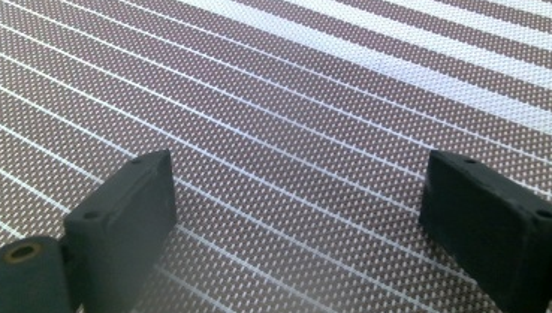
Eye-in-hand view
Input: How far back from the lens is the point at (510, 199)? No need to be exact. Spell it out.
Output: Sixty-four millimetres
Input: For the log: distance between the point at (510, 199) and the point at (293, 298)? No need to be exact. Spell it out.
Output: Fifty-nine millimetres
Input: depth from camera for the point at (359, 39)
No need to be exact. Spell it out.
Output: One hundred forty millimetres
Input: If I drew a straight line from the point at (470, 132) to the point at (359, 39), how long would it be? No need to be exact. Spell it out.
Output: Fifty-eight millimetres
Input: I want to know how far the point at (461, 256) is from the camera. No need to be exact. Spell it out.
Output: Seventy-six millimetres
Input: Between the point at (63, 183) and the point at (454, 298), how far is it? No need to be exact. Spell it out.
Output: One hundred twenty-six millimetres
